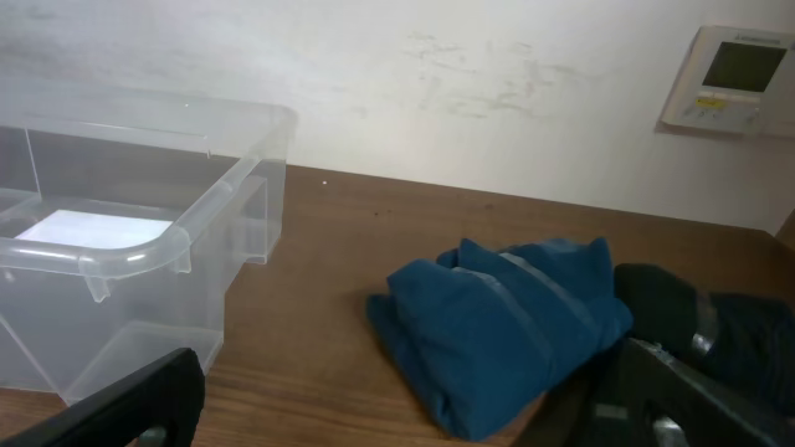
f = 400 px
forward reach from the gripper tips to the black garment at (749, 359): 17.7 centimeters
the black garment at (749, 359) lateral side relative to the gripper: right
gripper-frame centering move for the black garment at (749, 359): right: 28.5 centimeters, then down: 16.3 centimeters
